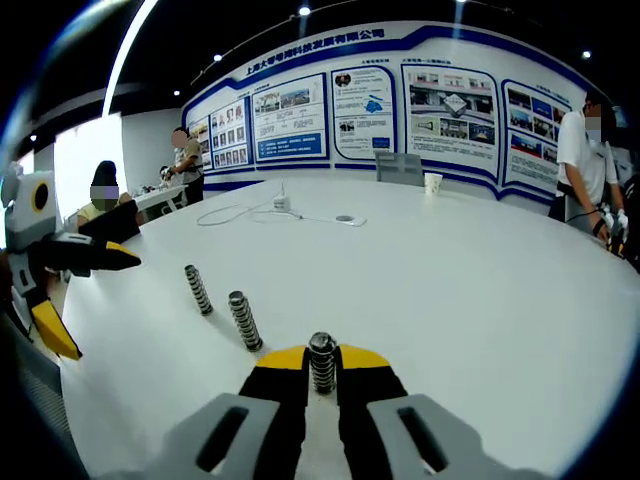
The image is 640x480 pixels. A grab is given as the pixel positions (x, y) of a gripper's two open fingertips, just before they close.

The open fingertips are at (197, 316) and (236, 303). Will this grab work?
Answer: No

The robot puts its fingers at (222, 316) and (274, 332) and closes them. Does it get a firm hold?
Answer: Yes

